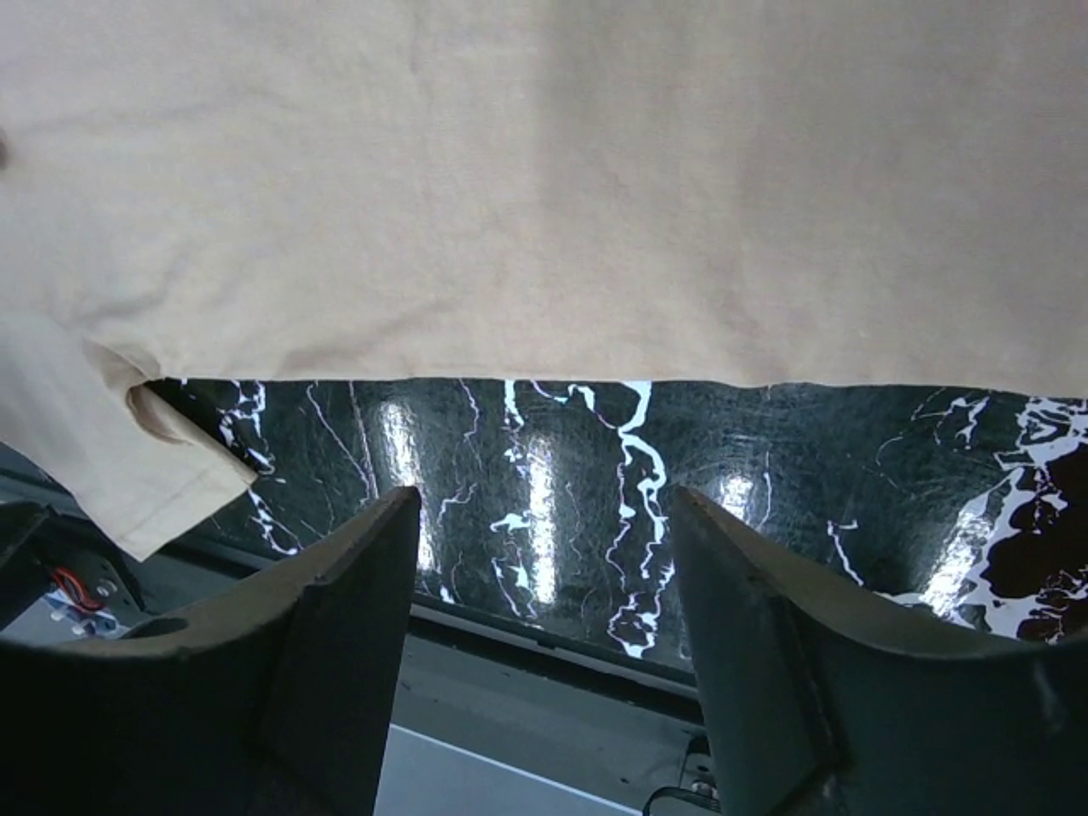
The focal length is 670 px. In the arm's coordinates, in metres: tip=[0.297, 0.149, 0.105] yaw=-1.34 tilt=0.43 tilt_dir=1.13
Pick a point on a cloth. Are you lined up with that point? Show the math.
Cloth: pixel (731, 191)
Spot straight below the gripper: (644, 316)
Offset right in the picture ≈ 0.024 m
Offset up in the picture ≈ 0.045 m
Picture right, in the arm's axes = (cos(yaw), sin(yaw)) = (cos(-1.34), sin(-1.34)) = (0.229, -0.973)
Picture up, in the arm's axes = (-sin(yaw), cos(yaw)) = (0.973, 0.229)
Move = offset right × picture right + offset up × picture up = 0.024 × (0.229, -0.973) + 0.045 × (0.973, 0.229) = (0.049, -0.013) m
New position = tip + move = (0.297, 0.149) + (0.049, -0.013) = (0.346, 0.136) m
Length of the move = √(0.049² + (-0.013)²) = 0.051 m
Lined up (within 0.02 m)? 0.051 ≥ 0.02, so no
